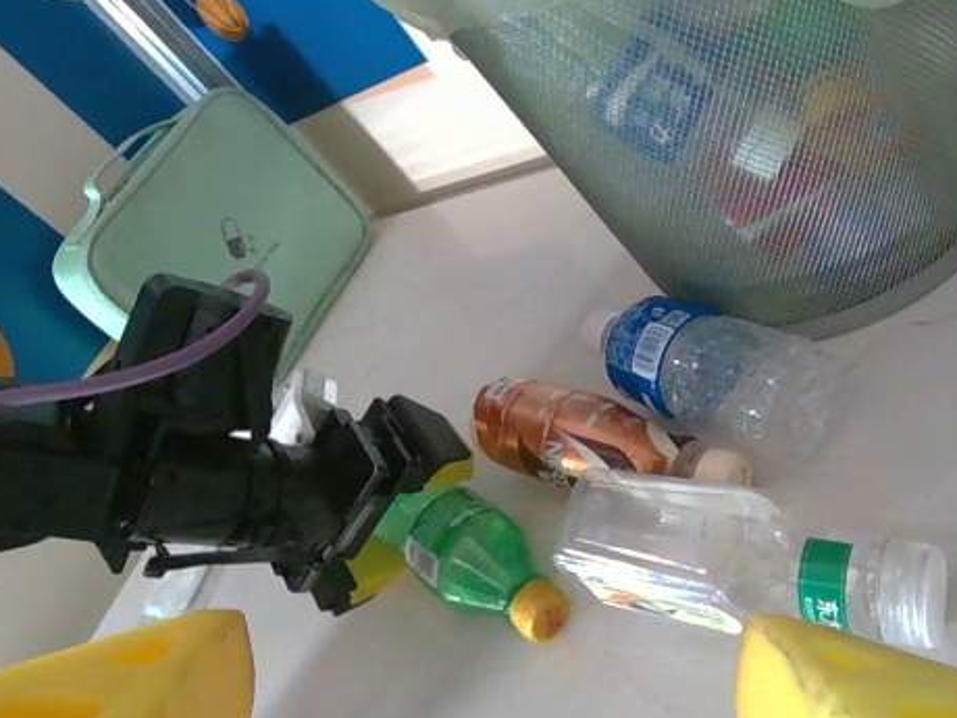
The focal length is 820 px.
A tight bounding box around the yellow cap located at (x=539, y=610) must grow to also include the blue-labelled bottle located at (x=716, y=365). Which side edge has to be pushed outward, the right or left one?

Right

If you extend the line from the blue-labelled bottle located at (x=716, y=365) through the orange-labelled bottle located at (x=571, y=427) beyond the orange-labelled bottle located at (x=571, y=427), does it keep heading left or right horizontally?

Left

If y increases upward from the bottom of the image, is the y of the blue-labelled bottle located at (x=716, y=365) minus the y of the yellow cap located at (x=539, y=610) negative or positive?

Positive

Swiping the orange-labelled bottle located at (x=571, y=427) away from the gripper: right or left, from the camera's view?

Right

